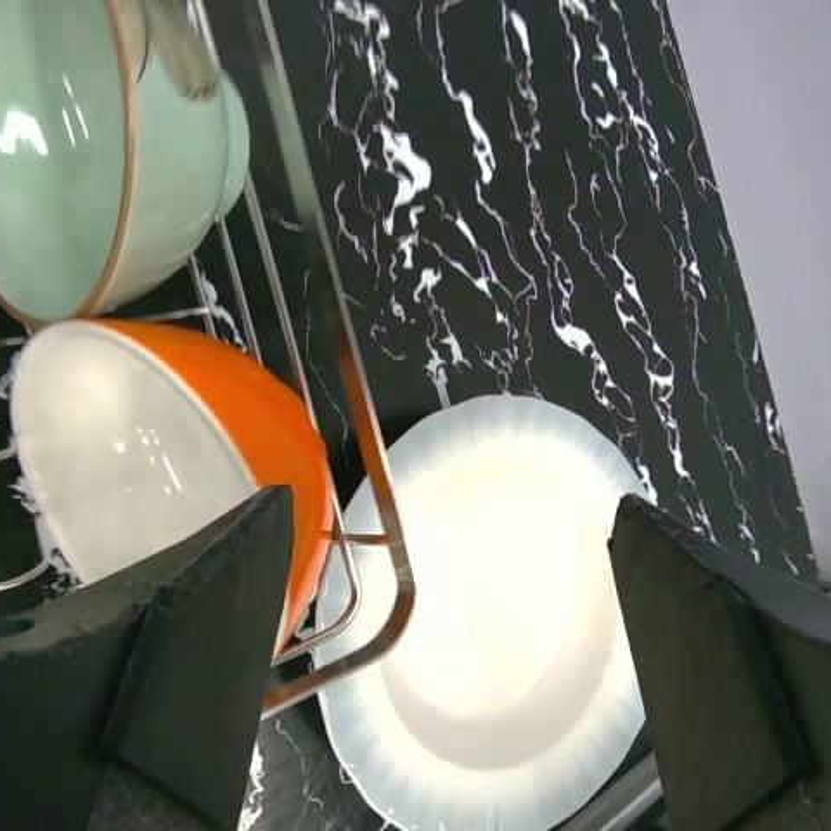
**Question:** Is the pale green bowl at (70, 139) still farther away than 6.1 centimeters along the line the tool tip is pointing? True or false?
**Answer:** true

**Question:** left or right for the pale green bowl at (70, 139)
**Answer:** The pale green bowl at (70, 139)? left.

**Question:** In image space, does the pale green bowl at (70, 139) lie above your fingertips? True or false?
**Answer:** True.

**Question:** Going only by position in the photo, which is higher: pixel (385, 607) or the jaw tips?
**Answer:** The jaw tips are higher in the photo.

